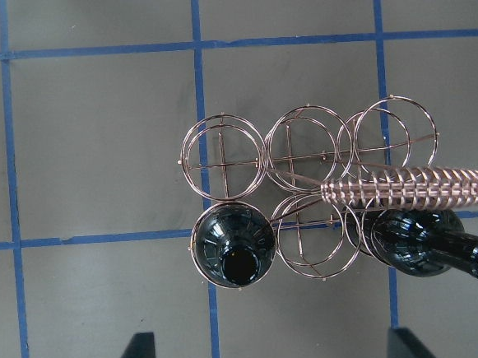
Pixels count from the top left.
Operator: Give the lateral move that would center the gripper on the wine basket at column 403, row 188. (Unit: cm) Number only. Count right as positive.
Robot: 6.1
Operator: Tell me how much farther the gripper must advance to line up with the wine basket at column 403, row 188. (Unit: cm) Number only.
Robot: 1.6
